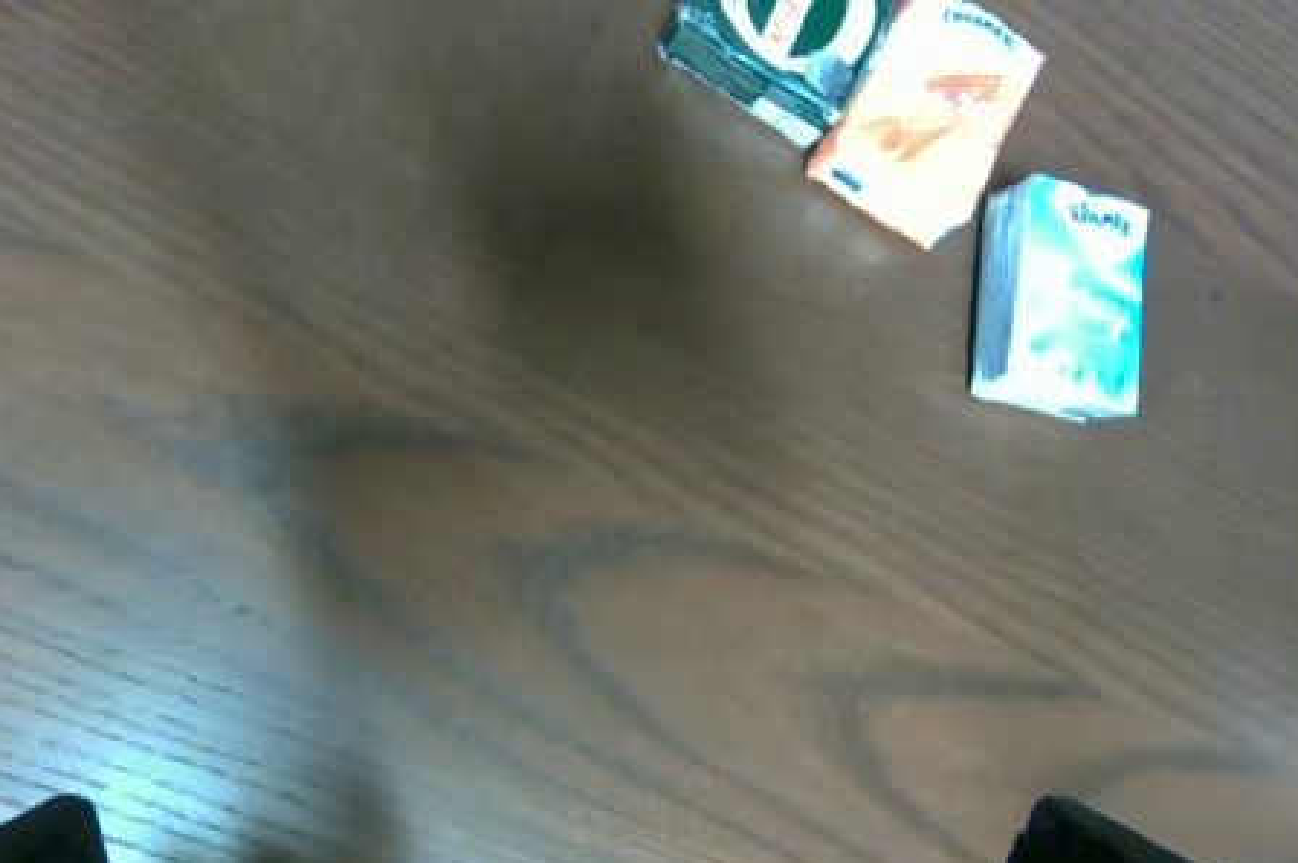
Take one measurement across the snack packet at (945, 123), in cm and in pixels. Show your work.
Physical size ≈ 5.2 cm
Edges: (864, 75), (996, 154)
Apparent size = √((996 − 864)² + (154 − 75)²) = 154 px
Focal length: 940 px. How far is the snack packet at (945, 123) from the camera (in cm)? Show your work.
Distance from the camera = focal length × physical size / apparent size = 940 × 5.2 / 154 = 31.7 cm
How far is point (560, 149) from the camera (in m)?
0.296
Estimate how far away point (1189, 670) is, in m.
0.348
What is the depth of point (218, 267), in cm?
26.7
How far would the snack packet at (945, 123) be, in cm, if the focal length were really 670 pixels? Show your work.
Distance from the camera = focal length × physical size / apparent size = 670 × 5.2 / 154 = 22.6 cm
